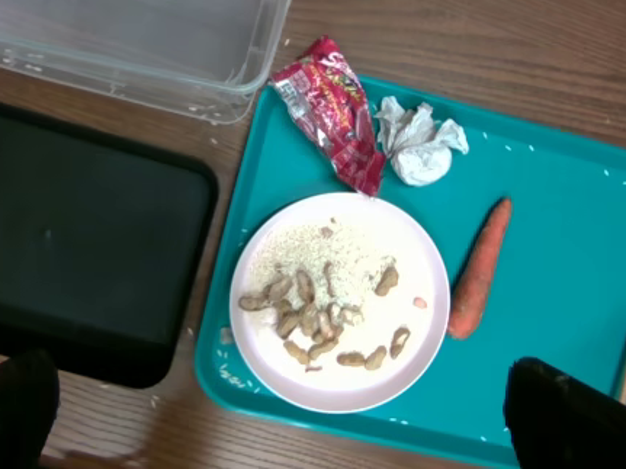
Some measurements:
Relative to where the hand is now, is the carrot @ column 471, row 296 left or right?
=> Right.
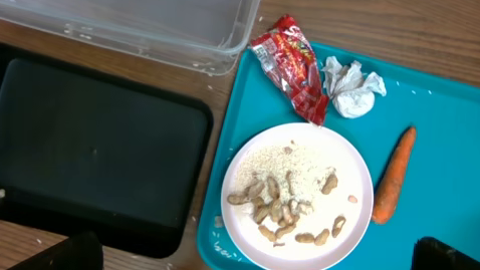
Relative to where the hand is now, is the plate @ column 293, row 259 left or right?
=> Right.
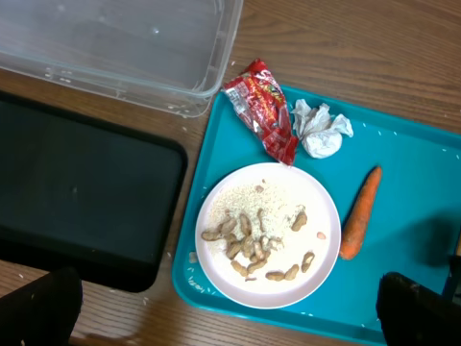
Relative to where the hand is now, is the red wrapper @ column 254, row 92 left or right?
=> Right.
